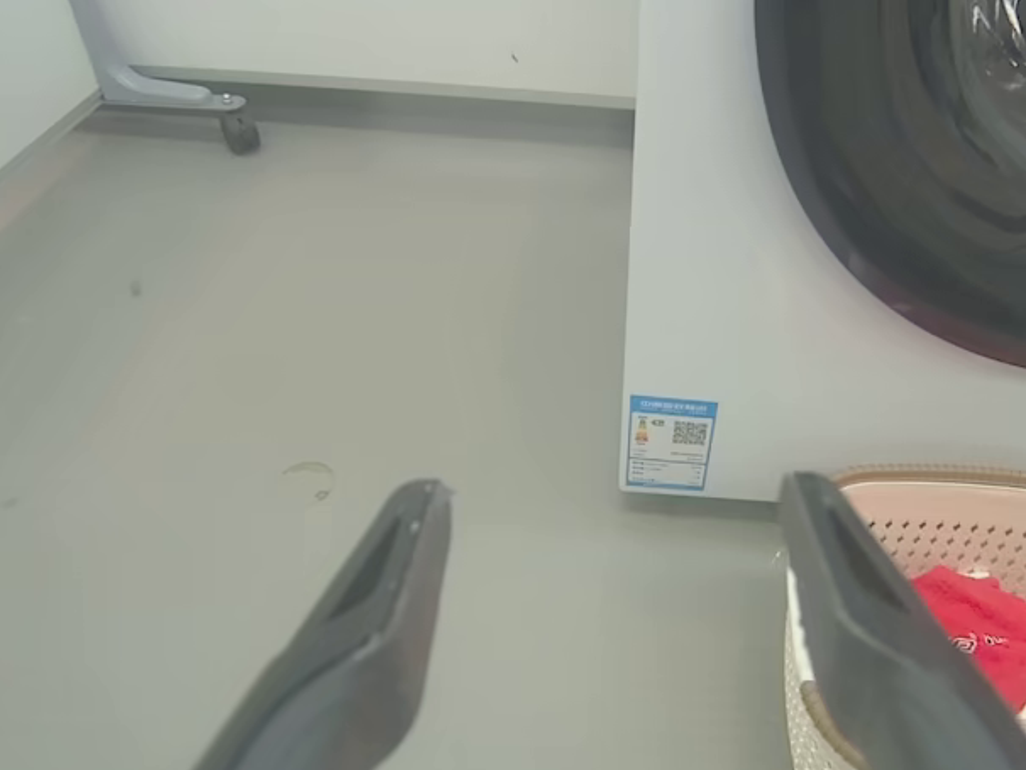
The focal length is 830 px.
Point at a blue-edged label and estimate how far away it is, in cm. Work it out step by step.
Location: (671, 422)
Edges: (628, 440), (711, 447)
Span in pixels = √((711 - 628)² + (447 - 440)²) = 83 px
Actual span ≈ 6.7 cm
Distance = focal length × actual span / span in pixels = 830 × 6.7 / 83 = 67.0 cm
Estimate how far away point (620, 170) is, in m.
1.191
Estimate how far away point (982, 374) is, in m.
0.588
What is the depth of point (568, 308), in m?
0.952
